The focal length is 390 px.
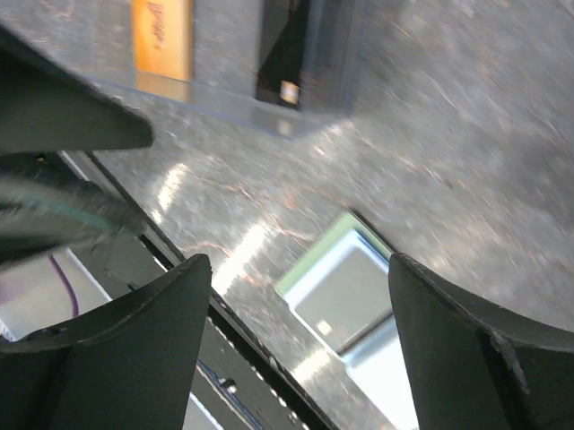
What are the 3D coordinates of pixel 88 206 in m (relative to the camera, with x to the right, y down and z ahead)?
(-0.068, -0.003, 0.135)

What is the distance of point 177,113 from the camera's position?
324 millimetres

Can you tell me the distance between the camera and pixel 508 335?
70 mm

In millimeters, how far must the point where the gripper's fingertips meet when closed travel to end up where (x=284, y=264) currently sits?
169

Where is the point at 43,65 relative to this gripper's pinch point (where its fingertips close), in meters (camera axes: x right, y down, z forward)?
(-0.098, -0.075, 0.001)

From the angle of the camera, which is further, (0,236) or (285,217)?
(285,217)

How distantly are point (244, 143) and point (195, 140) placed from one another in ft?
0.168

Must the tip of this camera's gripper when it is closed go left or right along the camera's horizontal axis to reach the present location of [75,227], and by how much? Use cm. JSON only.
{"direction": "left", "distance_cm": 8.0}

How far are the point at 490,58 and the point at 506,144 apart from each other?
0.150ft

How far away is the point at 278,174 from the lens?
0.290m

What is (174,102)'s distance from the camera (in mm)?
322

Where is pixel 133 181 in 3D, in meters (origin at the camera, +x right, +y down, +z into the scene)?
(-0.151, -0.033, 0.387)

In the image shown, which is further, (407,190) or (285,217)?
(285,217)

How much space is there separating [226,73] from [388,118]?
126mm

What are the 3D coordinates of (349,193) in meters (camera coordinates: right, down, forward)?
(0.043, -0.014, 0.264)

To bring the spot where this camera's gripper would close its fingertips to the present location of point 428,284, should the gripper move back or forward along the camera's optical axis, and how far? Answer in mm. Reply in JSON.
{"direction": "back", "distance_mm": 43}

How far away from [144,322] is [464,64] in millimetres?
199

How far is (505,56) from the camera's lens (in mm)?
191

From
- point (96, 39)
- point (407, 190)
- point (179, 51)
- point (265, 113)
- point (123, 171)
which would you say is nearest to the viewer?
point (407, 190)

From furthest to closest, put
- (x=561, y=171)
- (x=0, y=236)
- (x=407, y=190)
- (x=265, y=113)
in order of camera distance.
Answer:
(x=265, y=113) > (x=407, y=190) > (x=561, y=171) > (x=0, y=236)

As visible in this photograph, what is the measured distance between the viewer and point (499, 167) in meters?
0.209

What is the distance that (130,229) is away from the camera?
14.9 centimetres

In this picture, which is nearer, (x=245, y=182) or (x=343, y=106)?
(x=343, y=106)

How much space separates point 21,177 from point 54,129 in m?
0.056

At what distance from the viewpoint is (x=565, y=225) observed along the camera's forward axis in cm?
20.1

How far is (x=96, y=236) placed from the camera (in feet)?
0.479

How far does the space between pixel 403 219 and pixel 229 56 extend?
16.8cm
